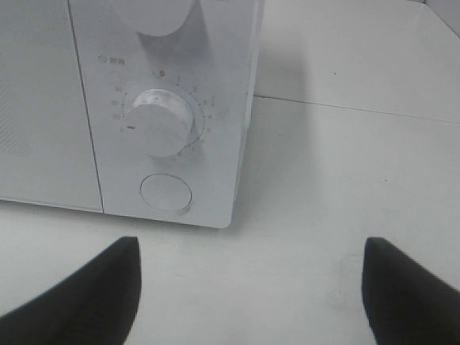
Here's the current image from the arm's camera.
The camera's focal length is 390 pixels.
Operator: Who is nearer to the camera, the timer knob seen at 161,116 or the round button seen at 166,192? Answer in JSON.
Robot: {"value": "timer knob"}
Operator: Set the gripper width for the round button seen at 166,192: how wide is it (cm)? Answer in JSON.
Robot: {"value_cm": 3.5}
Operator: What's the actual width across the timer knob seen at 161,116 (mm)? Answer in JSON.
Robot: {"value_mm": 34}
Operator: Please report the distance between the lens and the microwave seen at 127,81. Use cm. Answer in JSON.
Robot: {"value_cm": 22.5}
